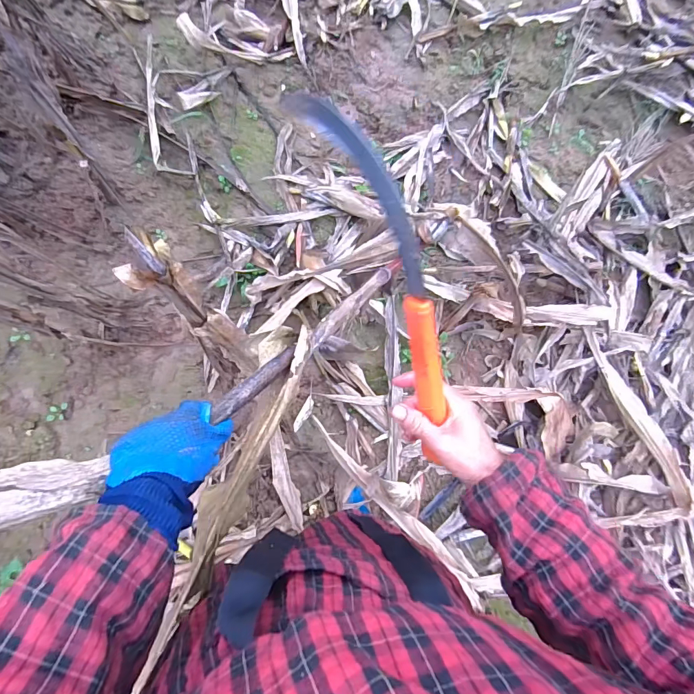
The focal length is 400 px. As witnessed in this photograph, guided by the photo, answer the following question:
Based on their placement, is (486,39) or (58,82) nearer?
(58,82)

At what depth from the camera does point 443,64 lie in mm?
1576

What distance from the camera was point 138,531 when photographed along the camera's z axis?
286 mm

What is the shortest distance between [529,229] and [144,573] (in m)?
1.382

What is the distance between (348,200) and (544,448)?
98.2 cm

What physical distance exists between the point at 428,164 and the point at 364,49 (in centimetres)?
58.6

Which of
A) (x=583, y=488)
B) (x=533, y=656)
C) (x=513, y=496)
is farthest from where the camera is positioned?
(x=583, y=488)

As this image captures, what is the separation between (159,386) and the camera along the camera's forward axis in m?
1.250

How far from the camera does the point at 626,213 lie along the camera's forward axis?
142.2cm

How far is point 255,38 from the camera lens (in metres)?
1.545

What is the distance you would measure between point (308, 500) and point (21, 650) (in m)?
0.935

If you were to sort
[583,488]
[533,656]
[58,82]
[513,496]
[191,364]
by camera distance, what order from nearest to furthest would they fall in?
1. [533,656]
2. [513,496]
3. [583,488]
4. [191,364]
5. [58,82]

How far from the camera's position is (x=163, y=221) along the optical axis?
53.57 inches

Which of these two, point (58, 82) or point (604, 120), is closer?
point (58, 82)

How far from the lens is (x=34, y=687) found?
0.224 m

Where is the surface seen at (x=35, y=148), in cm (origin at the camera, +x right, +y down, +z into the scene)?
(-108.8, -69.3, 140.1)

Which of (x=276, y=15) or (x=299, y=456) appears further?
(x=276, y=15)

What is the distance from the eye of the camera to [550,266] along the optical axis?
3.948 ft

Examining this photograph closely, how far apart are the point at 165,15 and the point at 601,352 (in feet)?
6.734

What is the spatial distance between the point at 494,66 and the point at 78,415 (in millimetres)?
1929

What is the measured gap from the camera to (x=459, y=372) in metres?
1.304

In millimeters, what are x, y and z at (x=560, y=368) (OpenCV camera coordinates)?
(665, 68, 1252)

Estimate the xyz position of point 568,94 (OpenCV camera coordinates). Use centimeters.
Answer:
(85.1, -97.0, 154.4)
